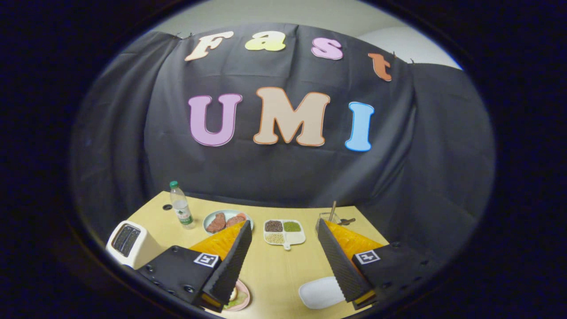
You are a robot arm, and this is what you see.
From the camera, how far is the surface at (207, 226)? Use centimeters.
The depth is 47.5 cm.
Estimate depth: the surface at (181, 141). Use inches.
I'd say 26.5 in.
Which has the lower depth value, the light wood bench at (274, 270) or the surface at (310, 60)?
The light wood bench at (274, 270) is closer to the camera.
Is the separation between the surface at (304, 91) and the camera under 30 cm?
no
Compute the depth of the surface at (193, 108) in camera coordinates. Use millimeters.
The camera is 629 mm from the surface at (193, 108).
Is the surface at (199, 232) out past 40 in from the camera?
no
